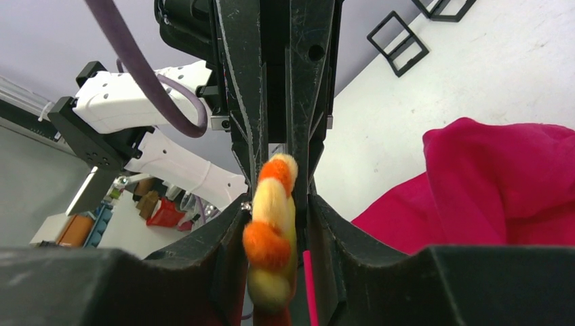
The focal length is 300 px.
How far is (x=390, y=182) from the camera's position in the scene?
0.472 meters

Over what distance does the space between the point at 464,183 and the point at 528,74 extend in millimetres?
224

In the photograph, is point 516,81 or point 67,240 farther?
point 67,240

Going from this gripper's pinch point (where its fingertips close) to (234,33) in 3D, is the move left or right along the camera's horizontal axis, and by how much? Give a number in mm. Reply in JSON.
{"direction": "left", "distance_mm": 21}

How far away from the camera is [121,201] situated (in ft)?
8.743

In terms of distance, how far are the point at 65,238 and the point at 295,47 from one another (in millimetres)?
2728

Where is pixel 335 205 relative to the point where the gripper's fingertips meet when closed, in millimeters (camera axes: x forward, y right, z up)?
(401, 97, -62)

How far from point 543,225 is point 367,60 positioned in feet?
1.657

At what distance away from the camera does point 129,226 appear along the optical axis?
2.584 metres

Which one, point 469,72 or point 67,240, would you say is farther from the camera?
point 67,240

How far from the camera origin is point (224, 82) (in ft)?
0.596

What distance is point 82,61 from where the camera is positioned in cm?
63.7

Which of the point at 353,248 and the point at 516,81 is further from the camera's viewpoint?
the point at 516,81

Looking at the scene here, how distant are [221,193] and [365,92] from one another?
1.227 ft

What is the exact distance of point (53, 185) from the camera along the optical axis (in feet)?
8.315

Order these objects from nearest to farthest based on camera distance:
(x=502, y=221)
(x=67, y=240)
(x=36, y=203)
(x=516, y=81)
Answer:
(x=502, y=221) → (x=516, y=81) → (x=67, y=240) → (x=36, y=203)

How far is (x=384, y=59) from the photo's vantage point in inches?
25.09

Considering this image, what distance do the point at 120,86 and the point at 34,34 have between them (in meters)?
0.448

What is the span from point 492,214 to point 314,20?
0.792 ft

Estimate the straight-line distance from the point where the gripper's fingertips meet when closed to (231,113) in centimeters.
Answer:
6.1

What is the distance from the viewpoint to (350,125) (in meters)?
0.628

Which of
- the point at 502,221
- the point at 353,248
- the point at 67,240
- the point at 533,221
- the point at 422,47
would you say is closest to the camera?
the point at 353,248

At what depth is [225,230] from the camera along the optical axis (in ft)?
0.304

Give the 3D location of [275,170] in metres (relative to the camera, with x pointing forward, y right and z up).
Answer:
(0.101, -0.003, -0.003)

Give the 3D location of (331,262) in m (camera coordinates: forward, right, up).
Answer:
(0.077, 0.012, -0.026)

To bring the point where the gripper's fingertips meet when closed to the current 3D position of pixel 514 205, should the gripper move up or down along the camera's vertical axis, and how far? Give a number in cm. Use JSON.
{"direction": "down", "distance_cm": 2.2}

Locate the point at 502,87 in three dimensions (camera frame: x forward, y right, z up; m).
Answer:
(0.391, 0.292, 0.100)
